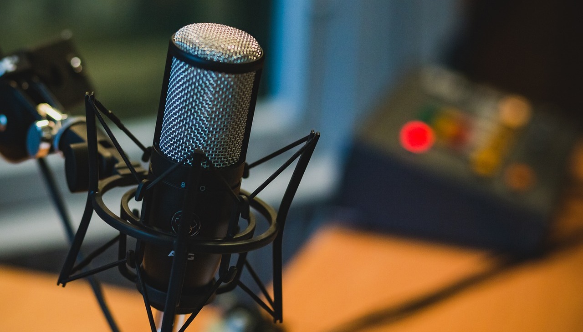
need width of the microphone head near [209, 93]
4.9cm.
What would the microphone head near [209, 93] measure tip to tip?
7.6cm.
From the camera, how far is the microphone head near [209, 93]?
48.8cm.
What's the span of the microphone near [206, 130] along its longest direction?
15.9cm.
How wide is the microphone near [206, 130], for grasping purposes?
5.0cm.
